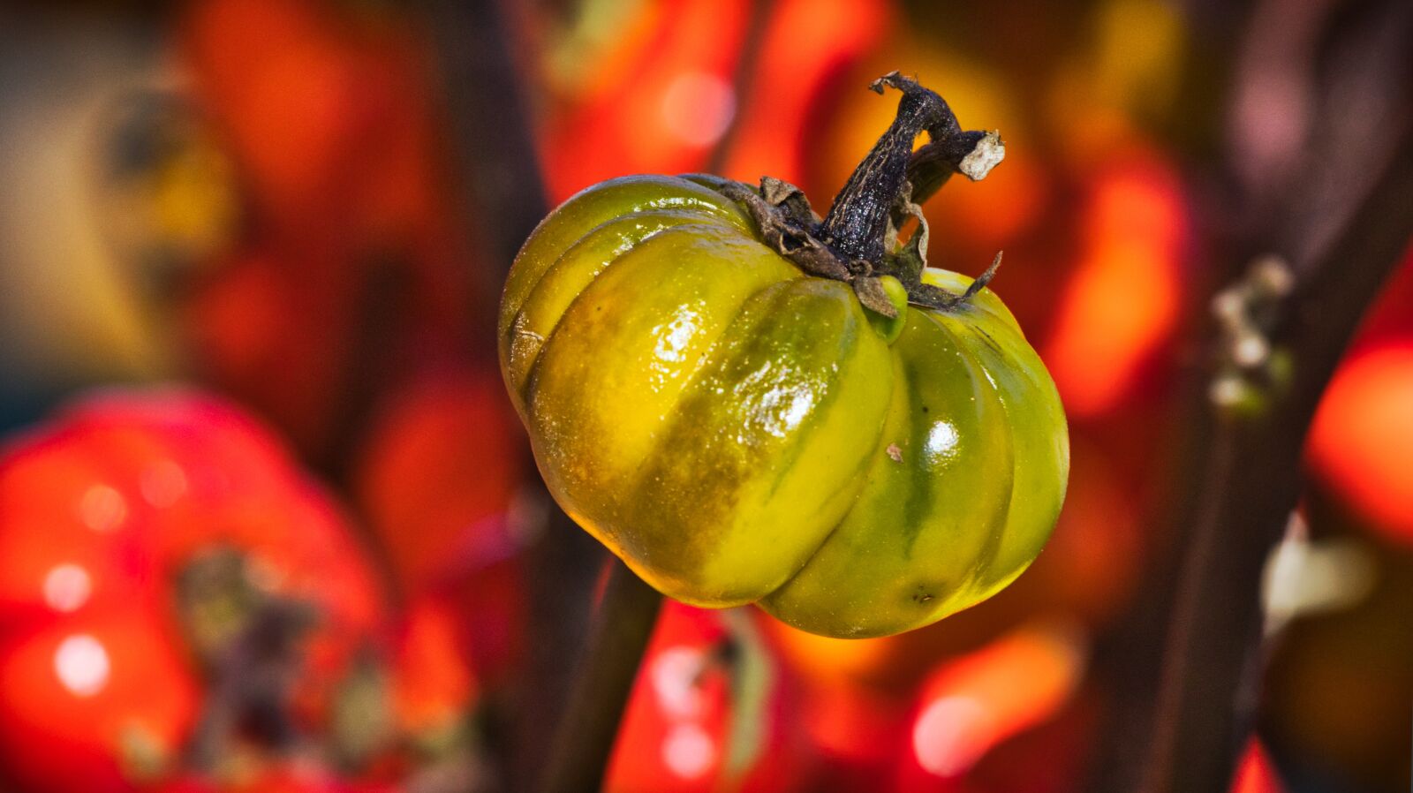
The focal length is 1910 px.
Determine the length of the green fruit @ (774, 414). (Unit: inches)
About 1.7 inches.

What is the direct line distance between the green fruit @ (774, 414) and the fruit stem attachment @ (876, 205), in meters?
About 0.023 meters.

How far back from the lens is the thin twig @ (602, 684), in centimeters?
About 16.4 centimeters.

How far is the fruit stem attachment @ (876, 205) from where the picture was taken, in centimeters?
About 15.1 centimeters.

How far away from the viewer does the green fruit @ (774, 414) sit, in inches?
About 5.4 inches.

